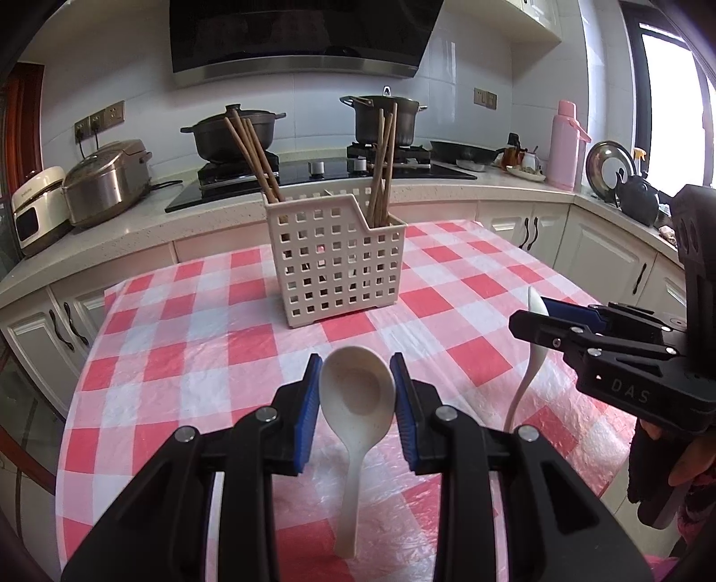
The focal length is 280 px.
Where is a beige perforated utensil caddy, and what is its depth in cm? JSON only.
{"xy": [336, 265], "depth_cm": 29.1}
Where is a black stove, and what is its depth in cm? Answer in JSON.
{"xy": [219, 180], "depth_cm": 59.0}
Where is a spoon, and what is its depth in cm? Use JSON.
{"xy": [356, 387], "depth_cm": 11.5}
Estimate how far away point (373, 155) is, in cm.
71.2
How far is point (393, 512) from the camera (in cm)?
14.9
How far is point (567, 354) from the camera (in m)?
0.12
